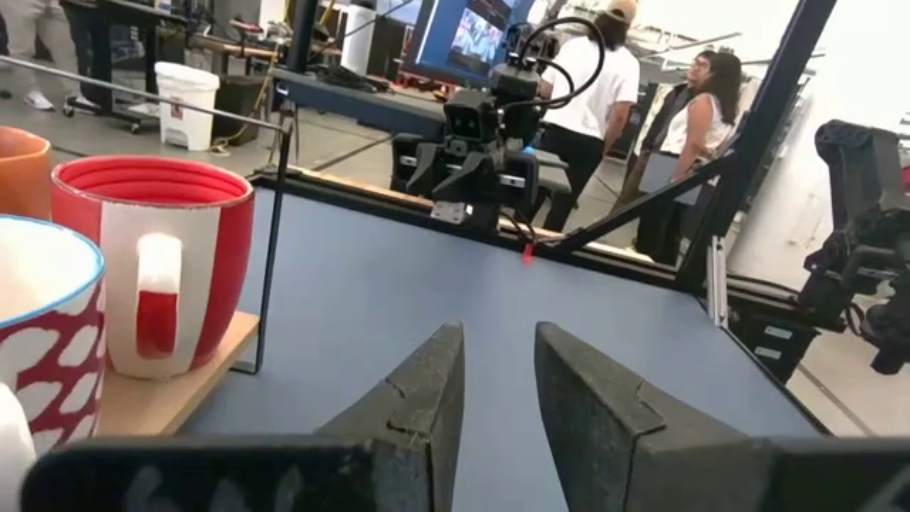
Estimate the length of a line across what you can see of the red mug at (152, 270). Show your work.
True span ≈ 12.4 cm
Endpoints: (152, 157), (152, 377)
Apparent span = 377 - 157 = 220 px
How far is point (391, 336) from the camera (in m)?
0.436
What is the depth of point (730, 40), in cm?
376.3
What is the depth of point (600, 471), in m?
0.070
